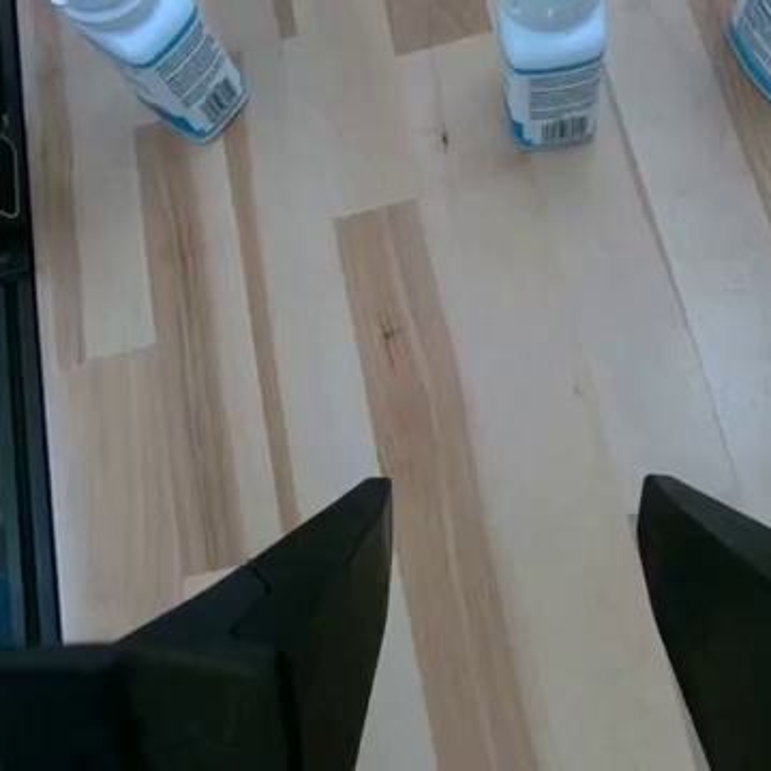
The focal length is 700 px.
Question: What about the white bottle @ <542, 63>, within 29 cm of the jaw tips?
Answer: yes

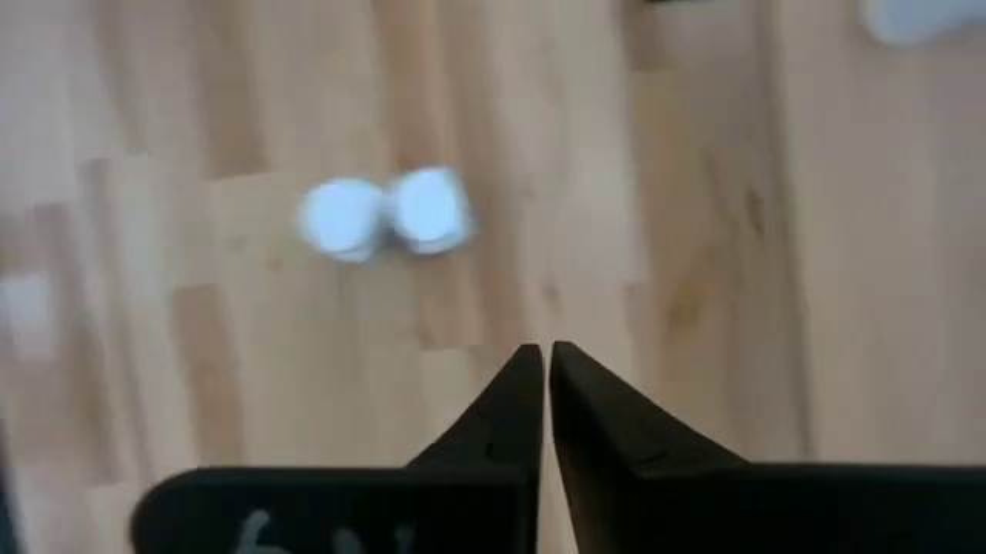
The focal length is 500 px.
Question: What about the chunky white bottle @ <898, 28>, within 40 cm of the jaw tips?
Answer: yes

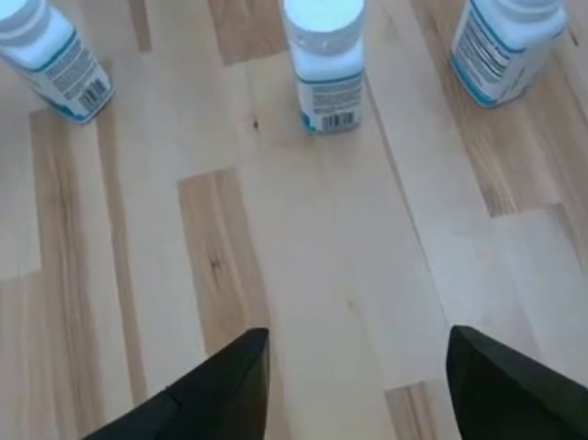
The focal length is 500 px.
Question: What about the small bottle @ <11, 16>, within 60 cm of the jaw tips?
Answer: yes

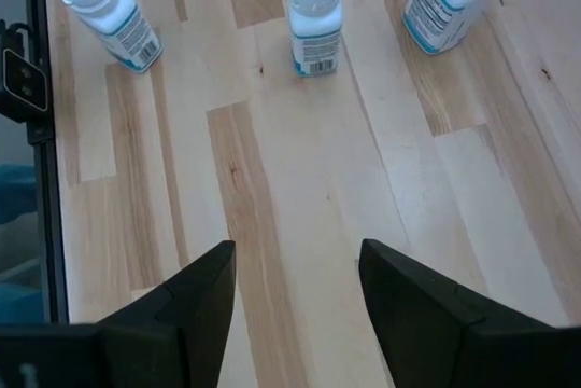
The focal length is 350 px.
Question: What about the white bottle @ <319, 53>, within 9 cm of the jaw tips?
Answer: no

